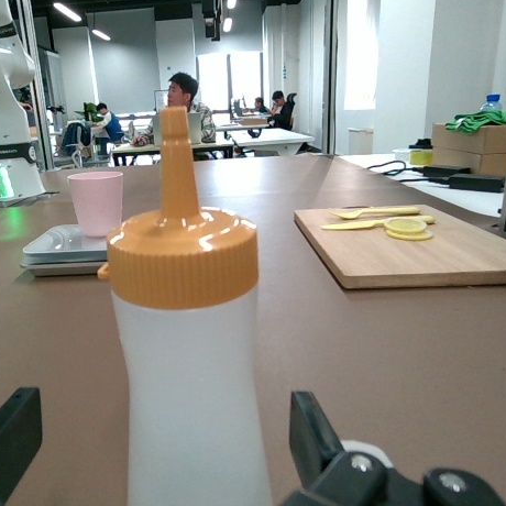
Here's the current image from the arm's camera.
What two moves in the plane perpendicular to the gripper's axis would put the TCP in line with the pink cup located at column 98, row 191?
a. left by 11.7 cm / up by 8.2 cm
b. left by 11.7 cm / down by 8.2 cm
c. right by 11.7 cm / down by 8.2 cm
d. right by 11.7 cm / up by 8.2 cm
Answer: a
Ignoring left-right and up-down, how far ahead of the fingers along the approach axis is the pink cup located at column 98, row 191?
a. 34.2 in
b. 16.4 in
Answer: b
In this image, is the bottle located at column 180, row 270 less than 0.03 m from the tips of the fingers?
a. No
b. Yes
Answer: a
